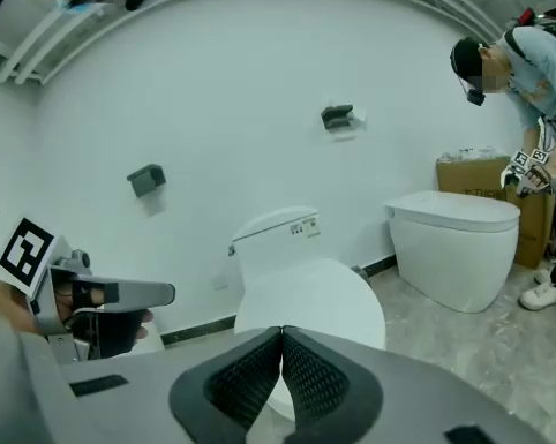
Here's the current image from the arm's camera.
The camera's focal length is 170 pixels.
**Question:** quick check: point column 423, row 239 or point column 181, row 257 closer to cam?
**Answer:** point column 423, row 239

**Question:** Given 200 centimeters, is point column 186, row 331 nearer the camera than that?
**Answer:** yes

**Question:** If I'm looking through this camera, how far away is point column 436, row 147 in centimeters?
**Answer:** about 103 centimeters

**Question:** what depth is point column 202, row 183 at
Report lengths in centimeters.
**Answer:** about 91 centimeters

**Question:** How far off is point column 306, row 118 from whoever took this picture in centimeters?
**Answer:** about 92 centimeters

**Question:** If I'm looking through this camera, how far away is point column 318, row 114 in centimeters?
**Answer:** about 93 centimeters

